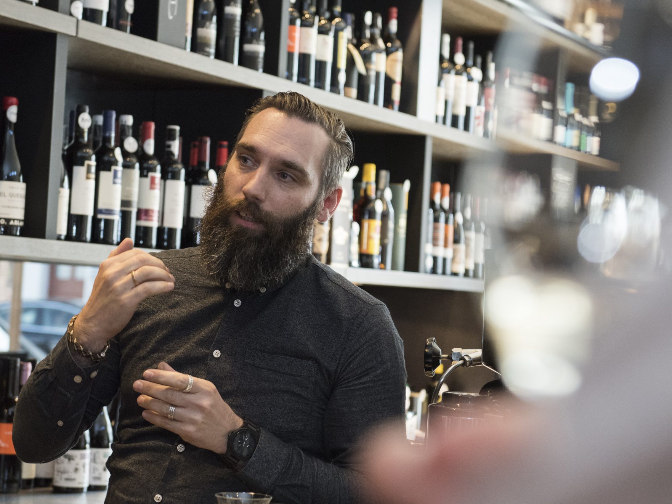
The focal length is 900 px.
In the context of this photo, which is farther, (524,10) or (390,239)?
(390,239)

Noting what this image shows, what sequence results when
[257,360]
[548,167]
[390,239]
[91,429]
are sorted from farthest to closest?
[390,239] > [91,429] > [257,360] > [548,167]

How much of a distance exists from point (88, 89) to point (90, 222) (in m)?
0.60

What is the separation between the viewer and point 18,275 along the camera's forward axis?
274 cm

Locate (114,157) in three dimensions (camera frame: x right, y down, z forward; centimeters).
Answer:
(-58, -25, 240)

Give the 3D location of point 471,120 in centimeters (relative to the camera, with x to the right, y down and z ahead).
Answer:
(56, -54, 369)

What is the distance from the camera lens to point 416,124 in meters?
3.24

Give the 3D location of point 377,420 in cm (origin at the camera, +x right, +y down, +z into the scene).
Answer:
(8, 32, 170)

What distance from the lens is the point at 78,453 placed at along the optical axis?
94.5 inches

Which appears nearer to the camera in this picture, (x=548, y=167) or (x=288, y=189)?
(x=548, y=167)

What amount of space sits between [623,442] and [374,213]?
3.03 meters

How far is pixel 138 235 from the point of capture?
2428 mm

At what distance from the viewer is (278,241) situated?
69.8 inches

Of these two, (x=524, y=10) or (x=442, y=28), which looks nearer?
(x=524, y=10)

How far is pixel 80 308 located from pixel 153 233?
2.49ft

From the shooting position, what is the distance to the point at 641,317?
22cm

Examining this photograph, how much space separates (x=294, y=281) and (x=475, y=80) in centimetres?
213

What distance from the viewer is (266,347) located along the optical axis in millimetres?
1722

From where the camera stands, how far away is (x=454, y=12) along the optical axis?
3631mm

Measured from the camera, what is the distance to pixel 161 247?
2.48 metres

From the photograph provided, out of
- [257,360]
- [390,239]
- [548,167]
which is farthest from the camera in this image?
[390,239]

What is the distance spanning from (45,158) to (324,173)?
0.68 metres

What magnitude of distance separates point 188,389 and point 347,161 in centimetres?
75
